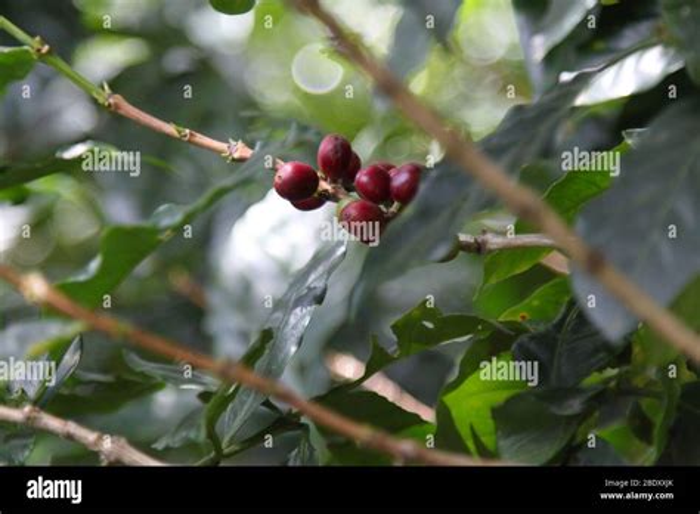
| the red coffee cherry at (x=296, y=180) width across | 13 millimetres |
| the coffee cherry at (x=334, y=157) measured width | 12 millimetres |
